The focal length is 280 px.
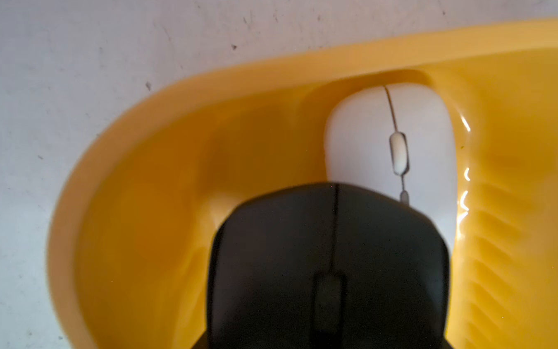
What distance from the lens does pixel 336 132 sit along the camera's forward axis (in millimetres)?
109

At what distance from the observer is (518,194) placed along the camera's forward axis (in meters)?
0.11

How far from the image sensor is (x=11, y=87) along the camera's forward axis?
114 mm

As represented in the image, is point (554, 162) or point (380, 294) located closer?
point (380, 294)

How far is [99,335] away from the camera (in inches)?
2.91

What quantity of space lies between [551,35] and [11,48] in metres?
0.16

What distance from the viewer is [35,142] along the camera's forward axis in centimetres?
12.1

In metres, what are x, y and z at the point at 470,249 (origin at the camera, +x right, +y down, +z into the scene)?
(0.109, 0.040, 0.143)

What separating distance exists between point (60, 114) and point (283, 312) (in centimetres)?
11.0

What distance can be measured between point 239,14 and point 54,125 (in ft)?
0.26

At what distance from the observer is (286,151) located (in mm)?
124

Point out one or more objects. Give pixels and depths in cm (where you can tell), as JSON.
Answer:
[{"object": "black mouse", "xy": [327, 297]}, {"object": "white mouse", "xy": [389, 137], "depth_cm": 10.3}, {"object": "box", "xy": [395, 47]}]

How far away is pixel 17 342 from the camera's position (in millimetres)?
153

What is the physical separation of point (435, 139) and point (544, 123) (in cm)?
3.8

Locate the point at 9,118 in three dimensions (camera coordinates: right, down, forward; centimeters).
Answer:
(-9.7, -1.9, 11.8)

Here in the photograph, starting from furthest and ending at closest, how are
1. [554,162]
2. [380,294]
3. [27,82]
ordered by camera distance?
[27,82]
[554,162]
[380,294]

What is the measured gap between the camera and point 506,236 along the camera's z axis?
4.77 inches

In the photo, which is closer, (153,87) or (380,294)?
(380,294)
